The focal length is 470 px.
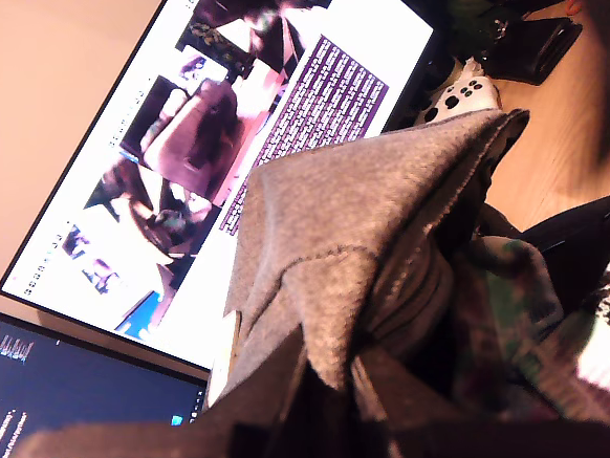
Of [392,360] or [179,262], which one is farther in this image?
[179,262]

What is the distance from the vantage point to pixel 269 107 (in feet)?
1.866

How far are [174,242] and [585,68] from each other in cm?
52.9

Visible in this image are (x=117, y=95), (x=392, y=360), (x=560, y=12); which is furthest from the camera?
(x=560, y=12)

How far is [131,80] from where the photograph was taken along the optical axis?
0.509 metres

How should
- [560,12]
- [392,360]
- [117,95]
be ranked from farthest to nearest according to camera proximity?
[560,12], [117,95], [392,360]

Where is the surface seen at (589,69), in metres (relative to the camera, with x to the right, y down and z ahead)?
(0.339, -0.190, 0.562)

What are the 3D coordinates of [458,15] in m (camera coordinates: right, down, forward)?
(0.225, -0.314, 0.696)

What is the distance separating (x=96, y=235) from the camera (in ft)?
1.688

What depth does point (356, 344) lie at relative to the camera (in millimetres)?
107

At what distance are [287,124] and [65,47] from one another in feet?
0.914

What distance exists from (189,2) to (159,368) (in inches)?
16.19

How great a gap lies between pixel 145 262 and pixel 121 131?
14.5cm

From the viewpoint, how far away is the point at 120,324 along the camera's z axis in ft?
1.745

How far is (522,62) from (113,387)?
0.636 meters

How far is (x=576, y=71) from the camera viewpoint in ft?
1.886

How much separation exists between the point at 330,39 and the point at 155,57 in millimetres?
212

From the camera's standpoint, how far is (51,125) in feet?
1.889

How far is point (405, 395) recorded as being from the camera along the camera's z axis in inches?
3.38

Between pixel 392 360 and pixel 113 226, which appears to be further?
pixel 113 226

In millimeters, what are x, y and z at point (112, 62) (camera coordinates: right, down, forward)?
(-236, -205, 588)

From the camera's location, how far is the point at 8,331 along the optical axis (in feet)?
1.583

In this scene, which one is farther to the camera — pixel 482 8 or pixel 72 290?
pixel 482 8
